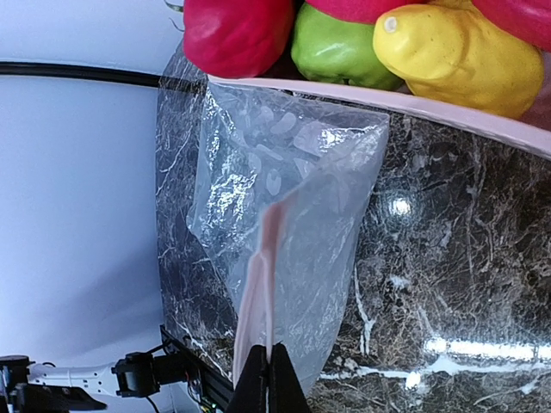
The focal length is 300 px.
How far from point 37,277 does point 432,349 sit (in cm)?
78.7

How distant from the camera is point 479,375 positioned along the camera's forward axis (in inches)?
4.90

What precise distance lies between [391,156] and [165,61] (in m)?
0.767

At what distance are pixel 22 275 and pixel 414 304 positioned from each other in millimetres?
793

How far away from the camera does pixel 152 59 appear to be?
723mm

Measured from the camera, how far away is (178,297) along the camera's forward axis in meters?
0.572

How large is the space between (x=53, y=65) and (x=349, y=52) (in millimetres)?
877

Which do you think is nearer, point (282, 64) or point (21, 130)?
point (282, 64)

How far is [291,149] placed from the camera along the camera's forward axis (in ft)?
0.894

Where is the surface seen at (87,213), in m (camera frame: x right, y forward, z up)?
(-0.460, 0.659, -0.017)

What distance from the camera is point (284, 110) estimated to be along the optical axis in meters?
0.280

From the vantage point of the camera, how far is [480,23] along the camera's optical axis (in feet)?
0.249

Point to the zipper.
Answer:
(260,285)

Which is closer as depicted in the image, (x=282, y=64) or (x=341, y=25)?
(x=341, y=25)

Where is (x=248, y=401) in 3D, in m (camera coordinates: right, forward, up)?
(-0.005, 0.061, -0.047)

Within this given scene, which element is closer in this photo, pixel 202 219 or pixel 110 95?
pixel 202 219

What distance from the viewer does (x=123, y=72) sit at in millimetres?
745

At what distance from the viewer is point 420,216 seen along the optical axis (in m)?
0.170
